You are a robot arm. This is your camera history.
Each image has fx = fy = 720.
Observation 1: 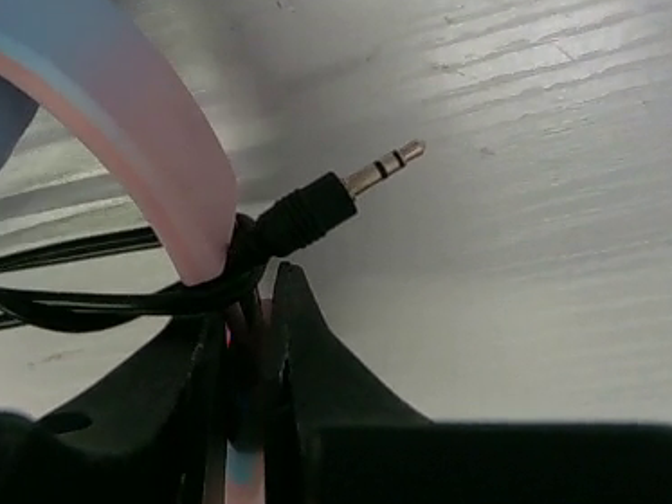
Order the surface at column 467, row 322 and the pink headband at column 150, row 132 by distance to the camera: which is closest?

The pink headband at column 150, row 132.

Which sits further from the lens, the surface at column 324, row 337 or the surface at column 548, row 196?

The surface at column 548, row 196.

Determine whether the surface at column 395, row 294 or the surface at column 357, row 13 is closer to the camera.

The surface at column 357, row 13.

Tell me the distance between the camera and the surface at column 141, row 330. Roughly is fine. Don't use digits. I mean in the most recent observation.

Seventeen centimetres.

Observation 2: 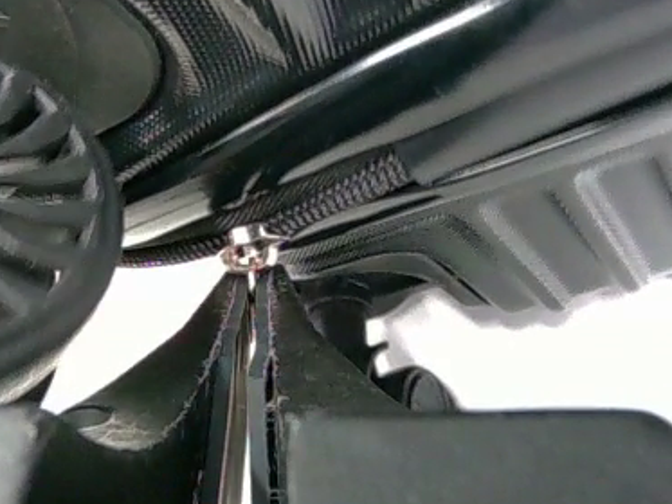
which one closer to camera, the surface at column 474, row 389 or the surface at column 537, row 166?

The surface at column 537, row 166.

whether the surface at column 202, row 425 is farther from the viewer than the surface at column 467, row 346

No.

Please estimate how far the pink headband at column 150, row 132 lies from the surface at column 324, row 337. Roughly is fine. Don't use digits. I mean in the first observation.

Four centimetres.

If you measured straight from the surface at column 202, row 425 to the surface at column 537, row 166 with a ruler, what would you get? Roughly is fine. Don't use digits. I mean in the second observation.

Eight centimetres.

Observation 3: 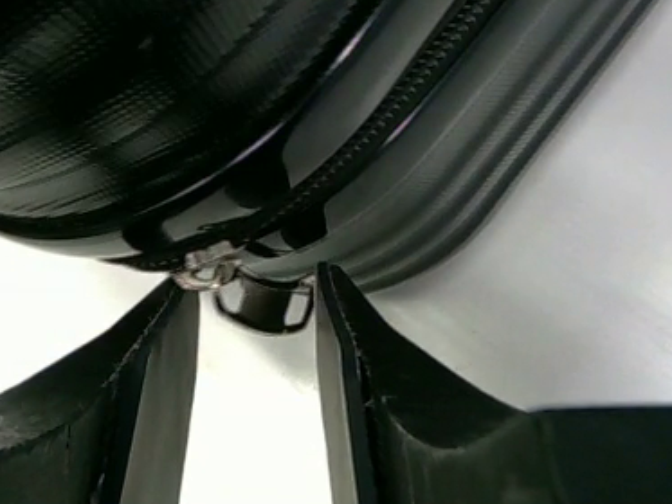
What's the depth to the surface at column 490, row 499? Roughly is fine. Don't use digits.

Four centimetres.

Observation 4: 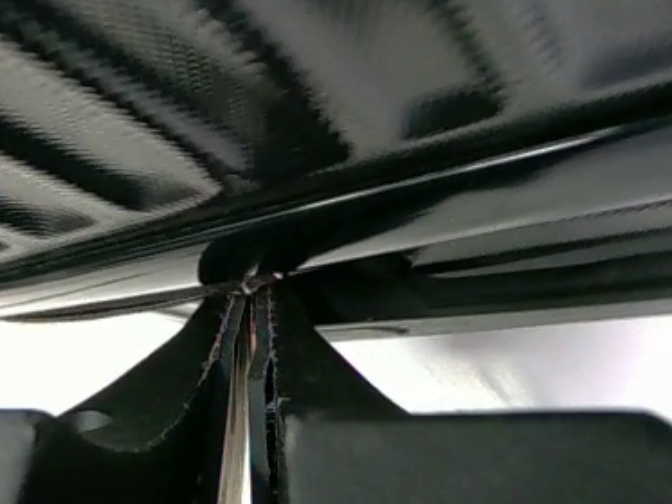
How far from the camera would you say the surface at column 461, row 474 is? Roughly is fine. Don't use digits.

Three centimetres.

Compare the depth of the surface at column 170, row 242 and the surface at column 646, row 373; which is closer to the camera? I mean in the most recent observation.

The surface at column 170, row 242.

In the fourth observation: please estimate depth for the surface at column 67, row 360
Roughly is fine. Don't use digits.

Twenty-nine centimetres.

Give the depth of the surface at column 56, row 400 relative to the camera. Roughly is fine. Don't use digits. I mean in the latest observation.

Twenty-nine centimetres.

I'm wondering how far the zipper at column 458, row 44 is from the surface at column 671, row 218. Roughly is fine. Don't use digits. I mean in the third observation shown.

Ten centimetres.

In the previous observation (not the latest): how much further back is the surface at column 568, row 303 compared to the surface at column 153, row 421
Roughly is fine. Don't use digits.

Eleven centimetres.

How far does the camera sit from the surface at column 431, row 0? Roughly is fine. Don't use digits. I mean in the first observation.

Thirteen centimetres.

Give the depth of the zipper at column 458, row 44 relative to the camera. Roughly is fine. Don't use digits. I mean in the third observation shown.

Thirteen centimetres.

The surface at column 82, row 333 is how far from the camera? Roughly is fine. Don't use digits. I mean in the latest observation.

Twenty-nine centimetres.

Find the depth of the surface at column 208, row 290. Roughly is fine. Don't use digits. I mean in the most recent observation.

Thirteen centimetres.

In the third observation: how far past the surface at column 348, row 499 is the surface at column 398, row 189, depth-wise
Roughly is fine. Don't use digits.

Seven centimetres.

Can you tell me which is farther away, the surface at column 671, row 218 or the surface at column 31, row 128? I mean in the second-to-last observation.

The surface at column 671, row 218.

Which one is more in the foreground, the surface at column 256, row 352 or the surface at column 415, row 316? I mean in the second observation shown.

The surface at column 256, row 352.

